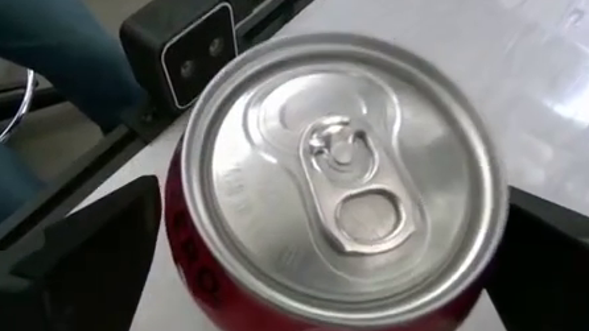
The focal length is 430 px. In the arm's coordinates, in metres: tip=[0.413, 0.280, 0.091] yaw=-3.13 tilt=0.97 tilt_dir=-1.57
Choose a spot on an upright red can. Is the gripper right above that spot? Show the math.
Upright red can: at (340, 195)
Spot straight below the gripper: (305, 199)
Gap right in the picture: about 0.004 m
Gap up in the picture: about -0.013 m
Picture right, in the arm's axes = (cos(yaw), sin(yaw)) = (cos(-3.13), sin(-3.13)) = (-1.000, -0.012)
Picture up, in the arm's axes = (-sin(yaw), cos(yaw)) = (0.012, -1.000)
Move = gap right * picture right + gap up * picture up = 0.004 * (-1.000, -0.012) + (-0.013) * (0.012, -1.000) = (-0.004, 0.013) m
Target = tip + move = (0.413, 0.280) + (-0.004, 0.013) = (0.409, 0.293) m
Length of the move = sqrt((-0.004)^2 + 0.013^2) = 0.014 m
Lined up (within 0.02 m)? 0.014 < 0.02, so yes
